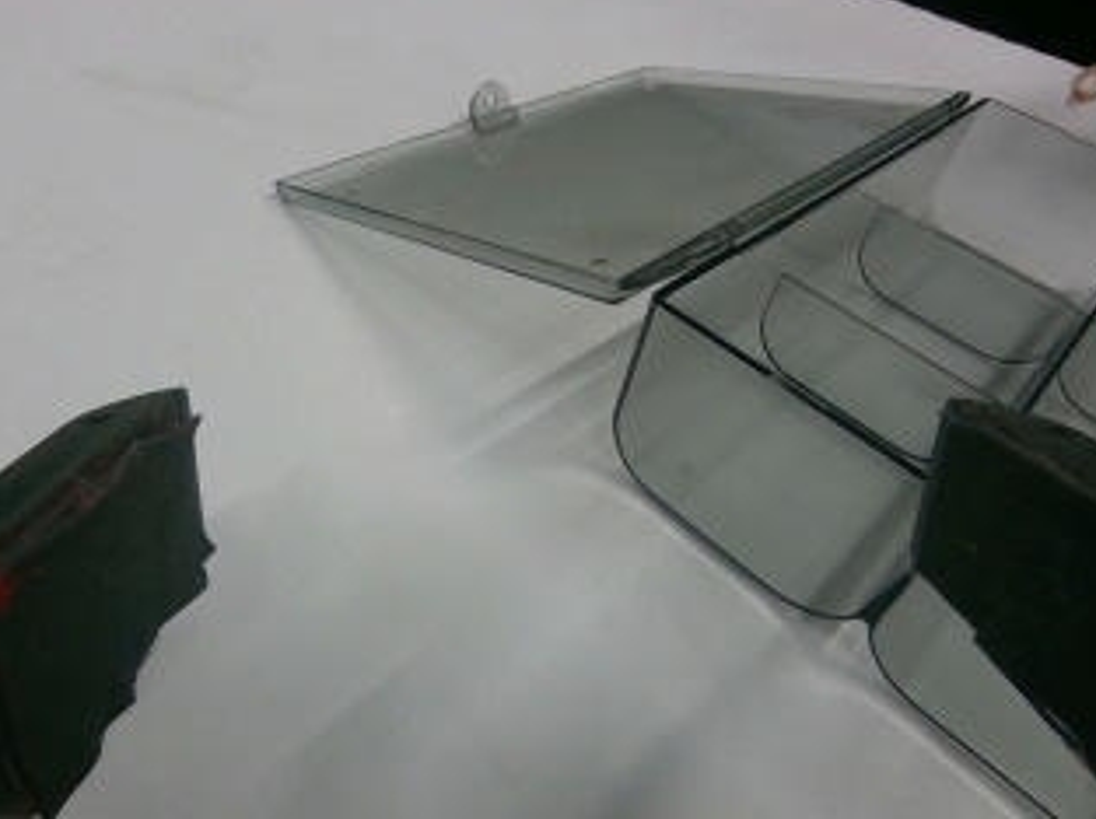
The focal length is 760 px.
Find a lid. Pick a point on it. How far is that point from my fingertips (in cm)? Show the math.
Where the fingertips would meet: at (551, 450), depth ≈ 11.4 cm
Lid: at (597, 187), depth ≈ 25.1 cm
Forward = object depth − fingertip depth = 25.1 − 11.4 = 13.7 cm
Right of the fingertips ≈ 2.7 cm
Down from the fingertips ≈ -7.8 cm
Distance = √(forward² + right² + down²) = √(13.7² + 2.7² + (-7.8)²) = 16.0 cm
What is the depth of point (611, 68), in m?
0.326
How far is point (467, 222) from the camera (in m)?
0.225
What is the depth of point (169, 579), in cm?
8.1
